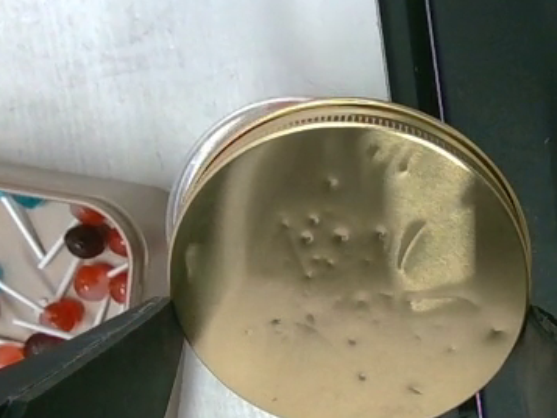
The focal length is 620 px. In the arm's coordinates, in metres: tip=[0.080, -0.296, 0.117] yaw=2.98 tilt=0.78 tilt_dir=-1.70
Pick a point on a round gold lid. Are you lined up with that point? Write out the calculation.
Round gold lid: at (350, 259)
Going straight down, the gripper lands at: (346, 317)
Error right in the image ≈ 0.001 m
Error up in the image ≈ 0.016 m
Image right, in the arm's axes = (cos(yaw), sin(yaw)) = (cos(2.98), sin(2.98)) = (-0.987, 0.161)
Image up, in the arm's axes = (-sin(yaw), cos(yaw)) = (-0.161, -0.987)
Move = error right × image right + error up × image up = 0.001 × (-0.987, 0.161) + 0.016 × (-0.161, -0.987) = (-0.004, -0.016) m
New position = tip + move = (0.080, -0.296) + (-0.004, -0.016) = (0.076, -0.312) m
Length of the move = √((-0.004)² + (-0.016)²) = 0.016 m
Lined up (within 0.02 m)? 0.016 < 0.02, so yes
